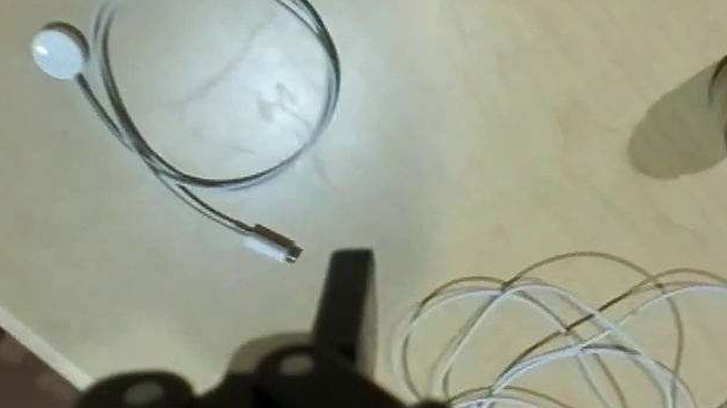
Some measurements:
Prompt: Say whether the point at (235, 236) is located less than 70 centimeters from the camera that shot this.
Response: Yes

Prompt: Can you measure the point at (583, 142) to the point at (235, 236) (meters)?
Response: 0.213 meters

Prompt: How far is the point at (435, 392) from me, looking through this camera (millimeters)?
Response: 553 millimeters

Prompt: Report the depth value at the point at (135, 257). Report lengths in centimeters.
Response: 54.9 centimeters

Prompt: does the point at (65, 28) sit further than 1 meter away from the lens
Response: No

